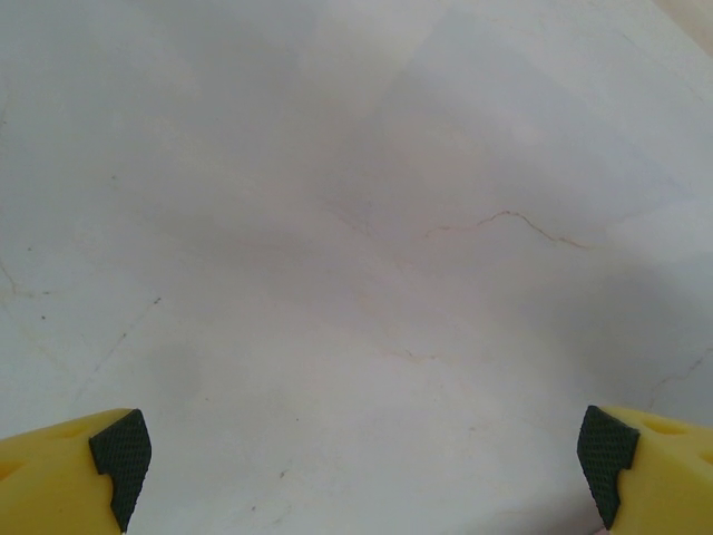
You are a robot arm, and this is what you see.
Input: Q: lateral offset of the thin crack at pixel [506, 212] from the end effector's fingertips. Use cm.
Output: 8.8 cm to the right
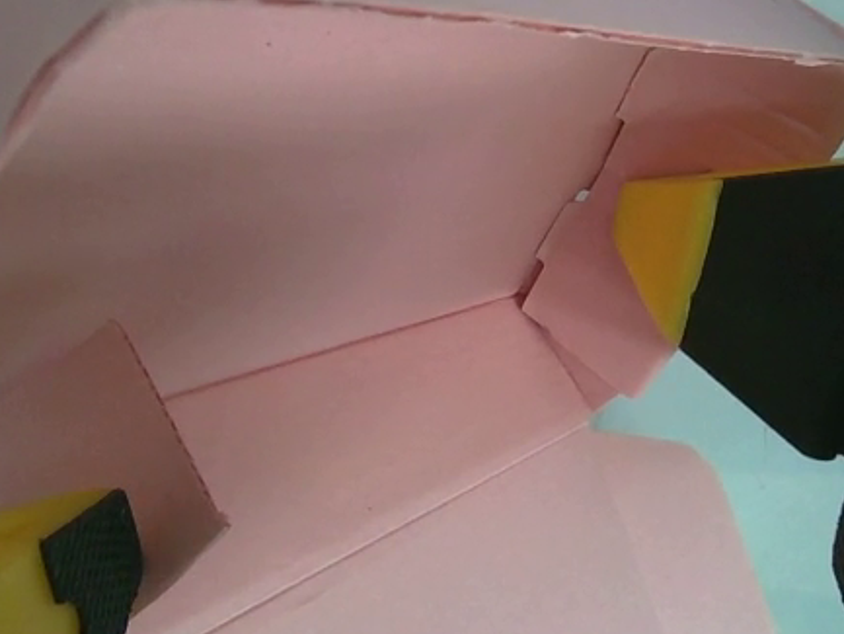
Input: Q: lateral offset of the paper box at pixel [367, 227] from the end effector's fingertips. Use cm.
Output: 2.2 cm to the left
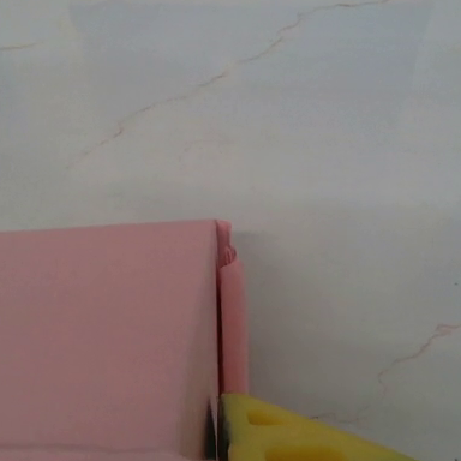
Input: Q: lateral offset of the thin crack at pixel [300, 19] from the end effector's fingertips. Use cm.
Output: 5.5 cm to the right
